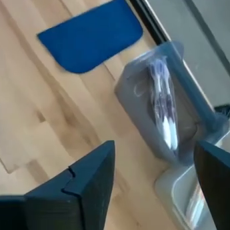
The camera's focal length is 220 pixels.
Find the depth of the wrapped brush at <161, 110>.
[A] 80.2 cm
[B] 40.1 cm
[B]
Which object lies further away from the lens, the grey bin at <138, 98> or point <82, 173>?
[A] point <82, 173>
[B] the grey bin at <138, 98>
[B]
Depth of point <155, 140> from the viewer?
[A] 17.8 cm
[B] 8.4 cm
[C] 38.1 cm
[C]
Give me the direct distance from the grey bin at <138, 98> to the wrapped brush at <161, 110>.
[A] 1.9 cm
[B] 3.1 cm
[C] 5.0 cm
[C]
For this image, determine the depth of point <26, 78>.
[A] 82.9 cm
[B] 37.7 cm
[B]
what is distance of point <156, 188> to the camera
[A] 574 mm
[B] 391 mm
[B]
